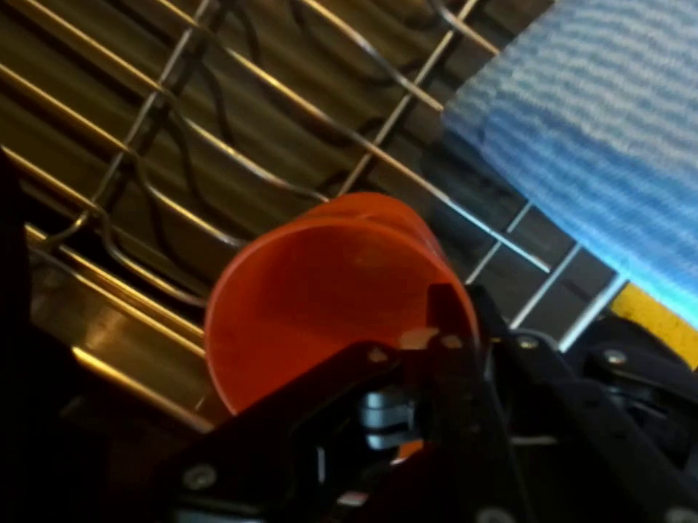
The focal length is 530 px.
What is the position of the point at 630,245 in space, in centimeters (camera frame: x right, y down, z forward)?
(9.1, -0.5, 17.0)

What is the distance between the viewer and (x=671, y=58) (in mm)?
173

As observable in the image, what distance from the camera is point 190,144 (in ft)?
0.873

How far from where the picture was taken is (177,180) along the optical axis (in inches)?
10.62

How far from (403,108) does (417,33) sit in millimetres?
35

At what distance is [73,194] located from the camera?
0.268m

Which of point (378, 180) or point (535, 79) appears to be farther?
point (378, 180)

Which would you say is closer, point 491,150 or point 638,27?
point 638,27

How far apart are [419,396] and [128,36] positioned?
9.04 inches

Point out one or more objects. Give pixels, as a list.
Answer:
- wire tines [317, 110]

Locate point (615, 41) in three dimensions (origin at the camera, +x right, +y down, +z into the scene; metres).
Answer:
(0.092, -0.076, 0.184)

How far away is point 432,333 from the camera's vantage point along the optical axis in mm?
133

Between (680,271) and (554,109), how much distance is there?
69 millimetres

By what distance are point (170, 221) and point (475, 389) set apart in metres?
0.213

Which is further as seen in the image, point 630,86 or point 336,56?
point 336,56

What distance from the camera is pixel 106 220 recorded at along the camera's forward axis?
0.272 metres

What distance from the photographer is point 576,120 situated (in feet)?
0.599

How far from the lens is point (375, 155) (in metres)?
0.261
